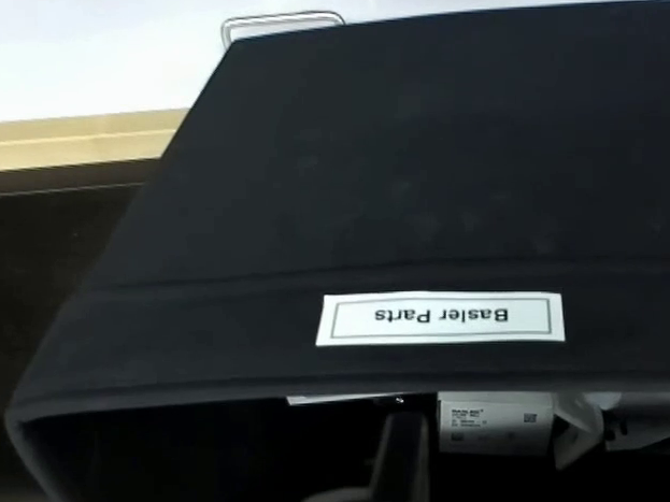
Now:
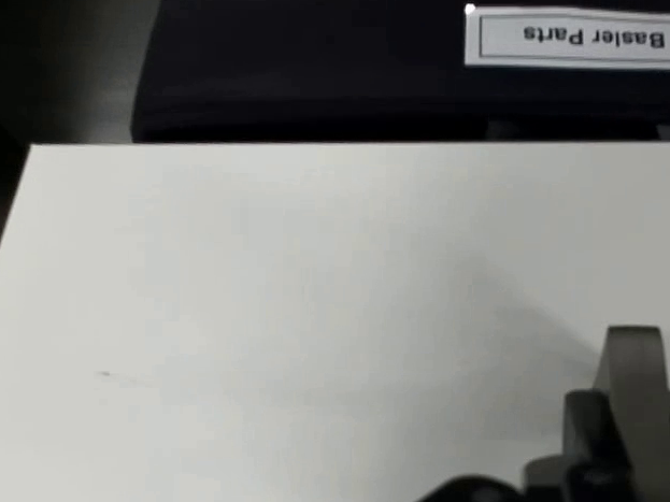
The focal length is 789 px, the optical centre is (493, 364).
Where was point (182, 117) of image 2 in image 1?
[50, 405]
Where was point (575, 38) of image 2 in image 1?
[423, 317]
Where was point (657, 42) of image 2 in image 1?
[501, 317]
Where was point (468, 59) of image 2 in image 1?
[320, 340]
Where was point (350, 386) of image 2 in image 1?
out of view
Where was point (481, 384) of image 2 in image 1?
out of view
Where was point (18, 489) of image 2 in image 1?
out of view
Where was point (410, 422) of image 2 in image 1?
out of view
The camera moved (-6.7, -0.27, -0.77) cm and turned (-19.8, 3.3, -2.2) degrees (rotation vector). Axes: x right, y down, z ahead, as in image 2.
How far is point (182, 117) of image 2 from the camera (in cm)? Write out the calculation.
In image 1: (50, 405)
Lens distortion: small
Without the rotation = (50, 405) rotated by (19.8, -3.3, 2.2) degrees = (-31, 102)
Parallax in x = -31 - 182 = -213 px
Pixels from centre = -31 - 493 = -524 px
Depth = (focal length * move right - pixels from centre * move ahead) / parallax = (789 * (-6.7) - (-524) * (-0.77)) / (-213) = (-5286.3 - 403.48) / (-213) = -5689.78 / (-213) = 26.7 cm
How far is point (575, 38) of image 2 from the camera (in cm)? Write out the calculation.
In image 1: (423, 317)
Lens distortion: small
Without the rotation = (423, 317) rotated by (19.8, -3.3, 2.2) degrees = (376, 20)
Parallax in x = 376 - 575 = -199 px
Pixels from centre = 376 - 493 = -117 px
Depth = (focal length * move right - pixels from centre * move ahead) / parallax = (789 * (-6.7) - (-117) * (-0.77)) / (-199) = (-5286.3 - 90.09) / (-199) = -5376.39 / (-199) = 27.0 cm
